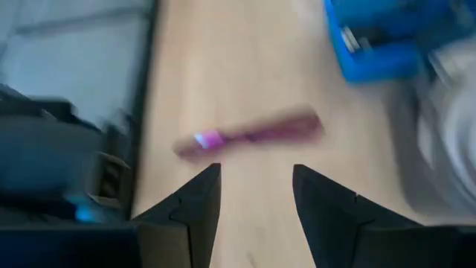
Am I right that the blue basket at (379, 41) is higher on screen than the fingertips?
Yes.

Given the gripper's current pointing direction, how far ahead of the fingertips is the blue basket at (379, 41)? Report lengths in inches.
The blue basket at (379, 41): 6.9 in.

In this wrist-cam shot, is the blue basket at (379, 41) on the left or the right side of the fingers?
Right, that's it.

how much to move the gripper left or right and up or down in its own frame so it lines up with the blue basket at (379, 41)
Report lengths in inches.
You'd move 5.5 in right and 2.2 in up.

